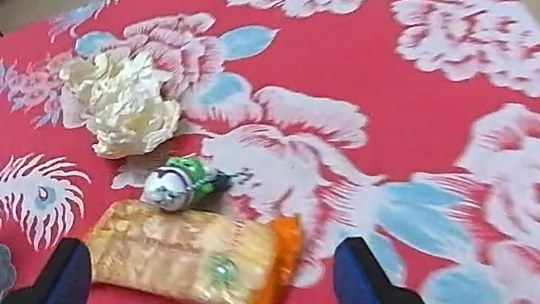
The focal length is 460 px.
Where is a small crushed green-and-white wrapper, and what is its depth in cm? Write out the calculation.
Position in the image: (185, 181)
Edge pixels: (170, 158), (197, 205)
Apparent span = √((197 - 170)² + (205 - 158)²) = 54 px
Actual span ≈ 2.3 cm
Depth = focal length × actual span / apparent span = 460 × 2.3 / 54 = 19.6 cm
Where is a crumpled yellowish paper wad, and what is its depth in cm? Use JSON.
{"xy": [122, 108], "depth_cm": 22.3}
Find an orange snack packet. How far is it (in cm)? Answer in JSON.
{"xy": [199, 263], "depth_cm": 17.3}
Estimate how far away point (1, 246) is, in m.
0.240
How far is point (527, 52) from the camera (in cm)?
21.1
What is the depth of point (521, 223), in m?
0.157
